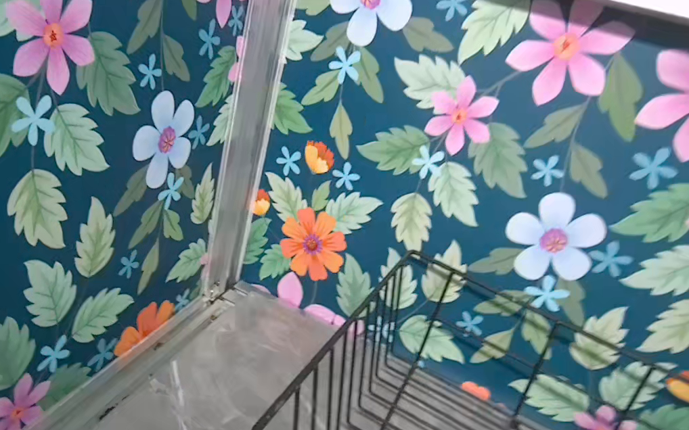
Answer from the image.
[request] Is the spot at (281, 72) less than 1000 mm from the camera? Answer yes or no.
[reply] yes
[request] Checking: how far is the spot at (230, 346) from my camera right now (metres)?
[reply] 0.459 m
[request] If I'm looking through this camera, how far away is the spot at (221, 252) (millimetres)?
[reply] 589 mm
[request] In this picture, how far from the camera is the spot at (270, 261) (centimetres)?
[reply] 59.9 cm
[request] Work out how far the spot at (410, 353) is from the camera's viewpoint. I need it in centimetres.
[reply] 56.6 cm
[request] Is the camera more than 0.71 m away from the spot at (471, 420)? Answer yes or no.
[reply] no
